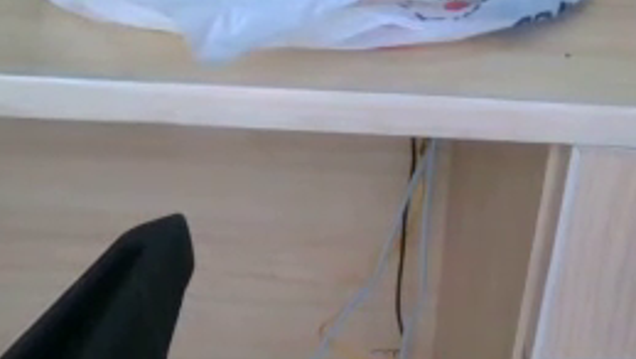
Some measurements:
What margin of depth does the surface at [205, 156] have over the surface at [504, 1]?
~53 cm
I want the one farther from the camera, the surface at [634, 197] or the surface at [423, 224].
The surface at [423, 224]
distance camera the surface at [399, 55]
~36 cm
Let me know the depth of the surface at [607, 185].
~34 cm
What is the true 3D distance from the surface at [504, 1] to the surface at [256, 148]?
~55 cm
Along the viewing direction, how far away is the surface at [256, 148]?
~90 cm
Now find how far the surface at [423, 224] is from the surface at [607, 185].
~53 cm
